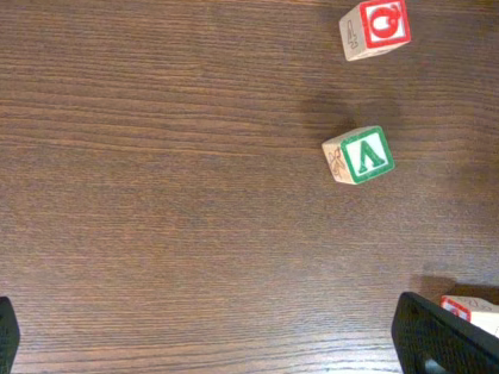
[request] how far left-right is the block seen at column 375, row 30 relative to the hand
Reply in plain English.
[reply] Seen from the wrist camera, the block seen at column 375, row 30 is offset from the fingertips by 105 millimetres right.
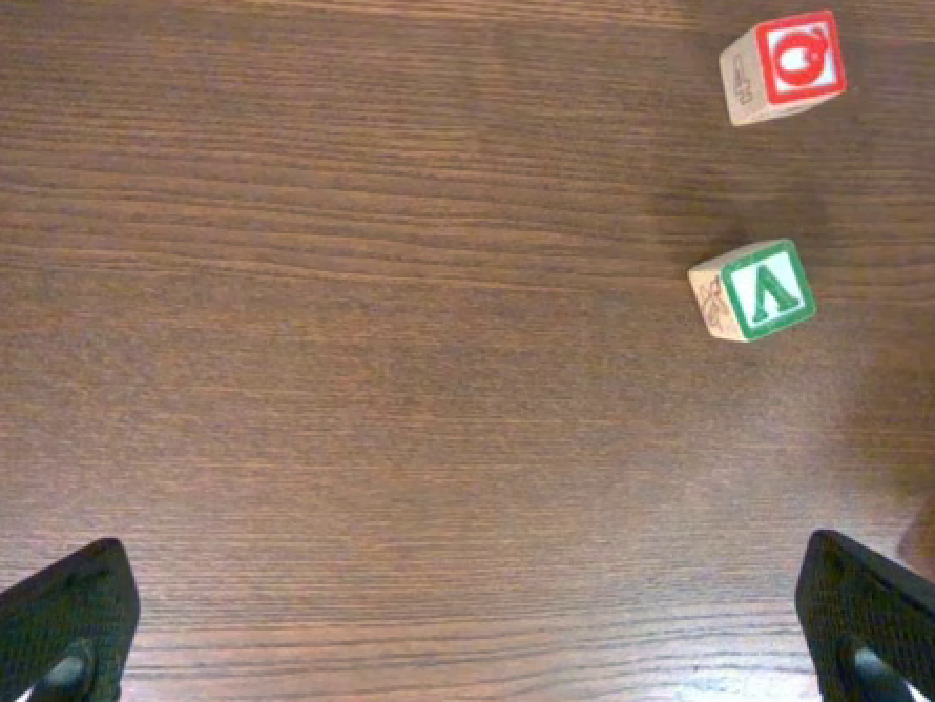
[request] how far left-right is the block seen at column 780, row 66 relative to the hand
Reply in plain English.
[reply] Seen from the wrist camera, the block seen at column 780, row 66 is offset from the fingertips by 111 millimetres right.
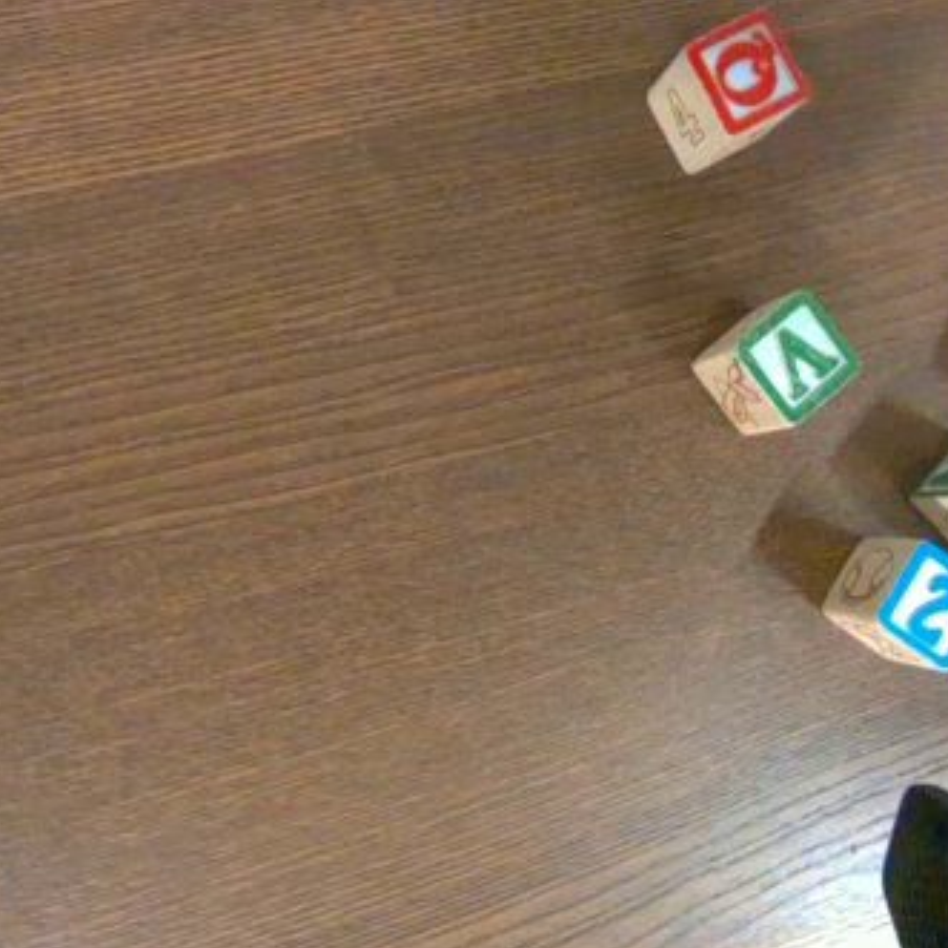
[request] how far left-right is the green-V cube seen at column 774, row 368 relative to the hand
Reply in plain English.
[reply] Seen from the wrist camera, the green-V cube seen at column 774, row 368 is offset from the fingertips by 98 millimetres right.
